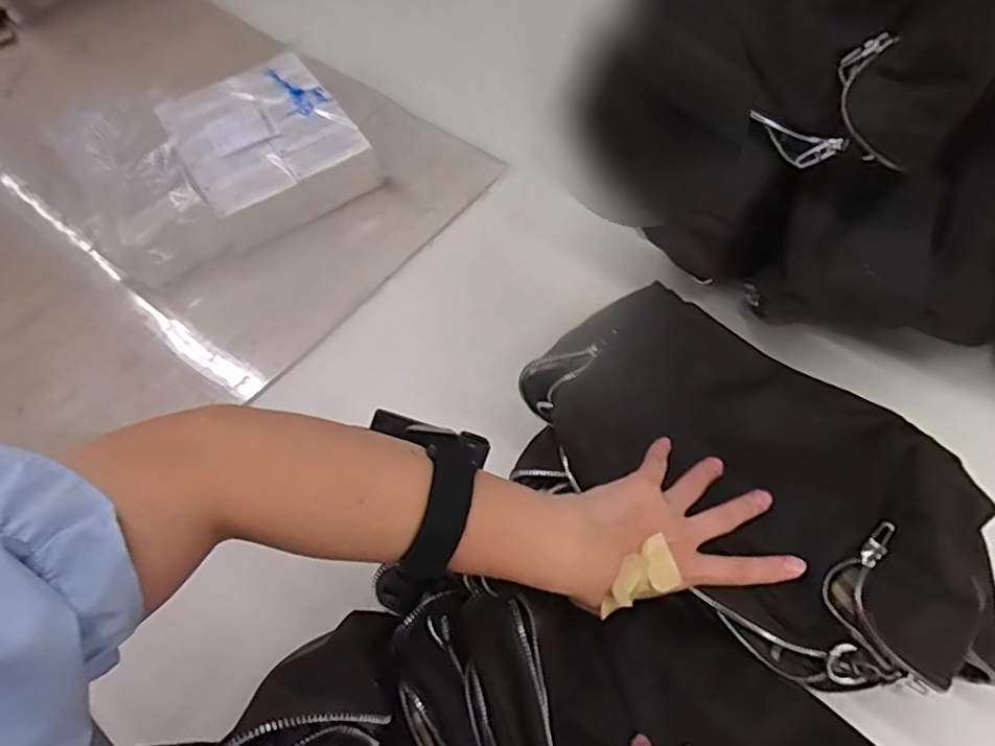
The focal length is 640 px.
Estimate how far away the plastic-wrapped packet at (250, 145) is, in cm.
69.1
